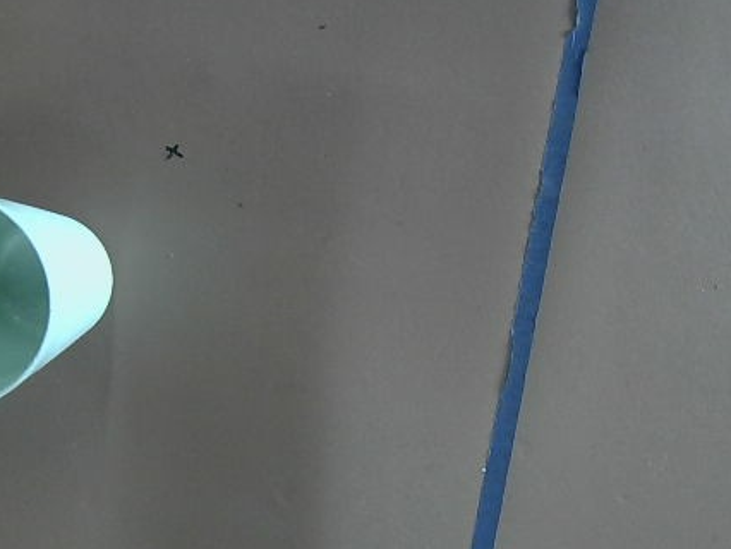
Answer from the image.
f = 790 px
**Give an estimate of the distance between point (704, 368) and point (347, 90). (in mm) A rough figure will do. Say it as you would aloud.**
One hundred ninety-nine millimetres.

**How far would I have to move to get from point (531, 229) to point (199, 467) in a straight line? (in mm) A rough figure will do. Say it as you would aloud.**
One hundred eighty-three millimetres.

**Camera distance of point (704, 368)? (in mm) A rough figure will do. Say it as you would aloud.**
Three hundred forty-seven millimetres.

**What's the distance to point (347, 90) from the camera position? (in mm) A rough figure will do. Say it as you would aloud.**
Three hundred forty-four millimetres.

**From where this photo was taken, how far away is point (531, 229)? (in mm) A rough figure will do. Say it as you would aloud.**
Three hundred forty-six millimetres.

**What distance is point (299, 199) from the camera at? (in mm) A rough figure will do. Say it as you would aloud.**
Three hundred forty-nine millimetres.

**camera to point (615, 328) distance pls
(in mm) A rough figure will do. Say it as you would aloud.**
Three hundred forty-eight millimetres.

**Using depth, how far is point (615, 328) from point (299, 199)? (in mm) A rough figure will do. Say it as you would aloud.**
One hundred fifty millimetres.

